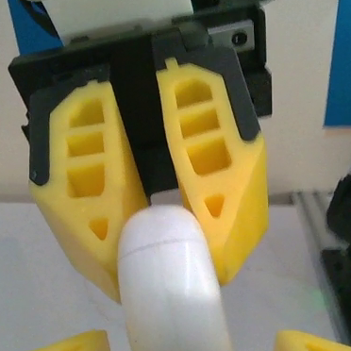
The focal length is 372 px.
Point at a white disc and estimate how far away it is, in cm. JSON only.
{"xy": [167, 289], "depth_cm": 6.8}
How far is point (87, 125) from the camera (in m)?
0.115
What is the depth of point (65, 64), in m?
0.127
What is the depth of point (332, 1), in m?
0.570
